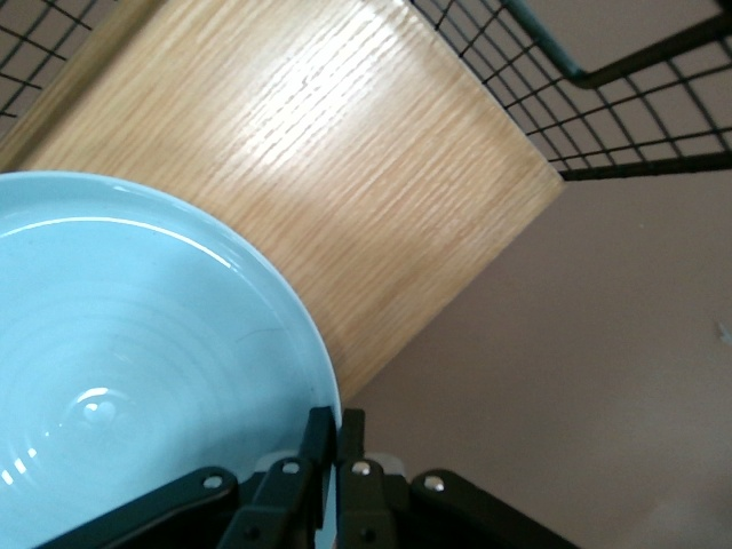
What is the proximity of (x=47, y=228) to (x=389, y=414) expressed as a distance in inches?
10.51

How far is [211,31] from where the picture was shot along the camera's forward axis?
14.7 cm

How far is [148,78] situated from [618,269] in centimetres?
33.5

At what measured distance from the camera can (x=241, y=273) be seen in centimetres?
16.1

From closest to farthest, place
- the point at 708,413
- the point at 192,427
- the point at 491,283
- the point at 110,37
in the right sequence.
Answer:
the point at 110,37
the point at 192,427
the point at 491,283
the point at 708,413

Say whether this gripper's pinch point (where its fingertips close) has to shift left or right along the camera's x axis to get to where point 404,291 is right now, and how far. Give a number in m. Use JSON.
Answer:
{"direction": "right", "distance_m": 0.024}

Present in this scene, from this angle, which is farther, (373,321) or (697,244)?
(697,244)

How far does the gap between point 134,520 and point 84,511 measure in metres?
0.107

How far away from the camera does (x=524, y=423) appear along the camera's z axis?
0.359m

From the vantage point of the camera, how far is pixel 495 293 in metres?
0.338

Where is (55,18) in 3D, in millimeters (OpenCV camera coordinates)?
(-203, -167, 284)

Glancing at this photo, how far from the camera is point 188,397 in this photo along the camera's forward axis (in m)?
0.171

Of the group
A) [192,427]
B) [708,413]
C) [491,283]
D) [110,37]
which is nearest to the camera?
[110,37]

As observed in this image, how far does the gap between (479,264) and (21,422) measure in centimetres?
18.3

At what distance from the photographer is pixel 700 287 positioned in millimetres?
348

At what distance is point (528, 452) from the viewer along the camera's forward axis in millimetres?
365

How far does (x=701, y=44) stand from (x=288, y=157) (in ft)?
0.386

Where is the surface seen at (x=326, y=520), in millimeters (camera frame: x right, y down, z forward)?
(-14, 82, 147)

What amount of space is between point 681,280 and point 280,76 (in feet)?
1.135

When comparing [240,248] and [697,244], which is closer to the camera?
[240,248]

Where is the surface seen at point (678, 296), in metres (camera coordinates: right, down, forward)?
(0.246, 0.016, 0.348)

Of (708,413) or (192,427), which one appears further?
(708,413)

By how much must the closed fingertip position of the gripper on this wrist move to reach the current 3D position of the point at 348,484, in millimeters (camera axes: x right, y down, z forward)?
(6, -7, -52)

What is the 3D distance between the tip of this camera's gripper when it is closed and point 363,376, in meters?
0.025

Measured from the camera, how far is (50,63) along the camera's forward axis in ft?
0.935

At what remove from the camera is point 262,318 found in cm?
16.5

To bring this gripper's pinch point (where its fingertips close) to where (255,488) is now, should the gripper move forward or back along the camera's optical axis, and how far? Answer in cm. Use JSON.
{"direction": "back", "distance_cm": 4.8}
